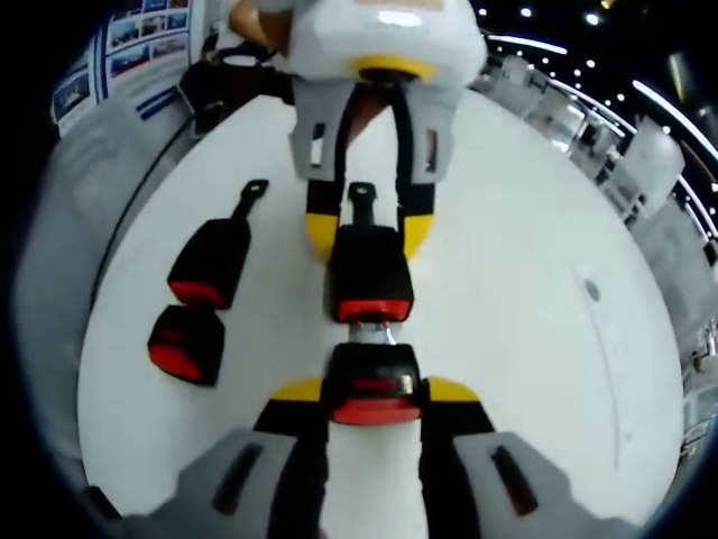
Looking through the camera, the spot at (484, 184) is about 291 mm away.
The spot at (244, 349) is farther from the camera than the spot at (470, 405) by 61 mm.
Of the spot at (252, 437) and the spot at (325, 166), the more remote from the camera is the spot at (325, 166).
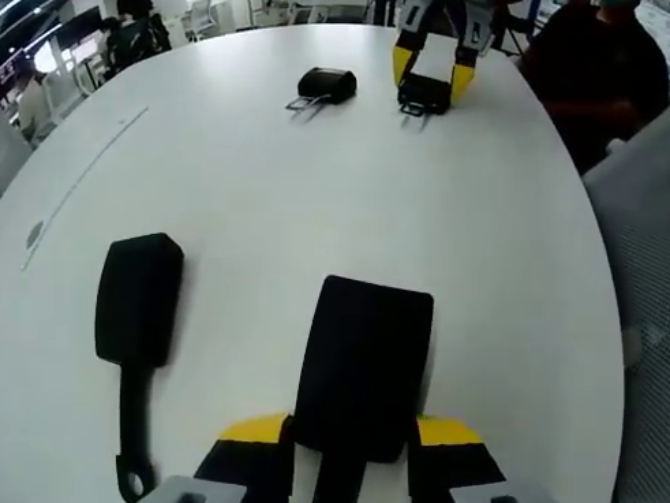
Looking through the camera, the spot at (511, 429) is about 106 mm away.
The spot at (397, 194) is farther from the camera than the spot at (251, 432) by 113 mm.
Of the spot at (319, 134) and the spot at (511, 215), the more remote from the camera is the spot at (319, 134).
